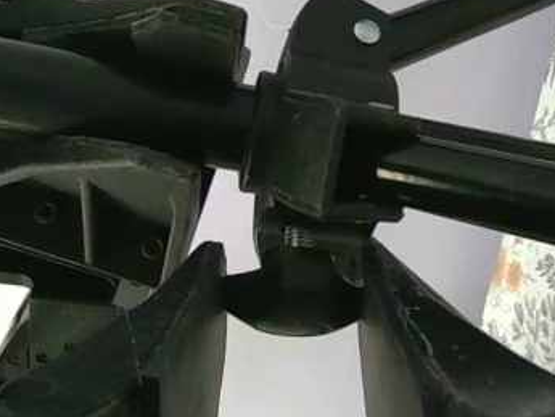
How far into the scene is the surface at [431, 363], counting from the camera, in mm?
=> Around 82 mm.
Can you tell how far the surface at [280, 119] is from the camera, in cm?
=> Depth: 13 cm.
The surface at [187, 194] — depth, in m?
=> Estimated at 0.13 m.
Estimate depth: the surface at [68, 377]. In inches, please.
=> That's 3 in.
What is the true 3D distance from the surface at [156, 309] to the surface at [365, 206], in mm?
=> Approximately 42 mm.
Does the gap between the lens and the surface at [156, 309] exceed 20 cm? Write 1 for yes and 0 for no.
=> 0
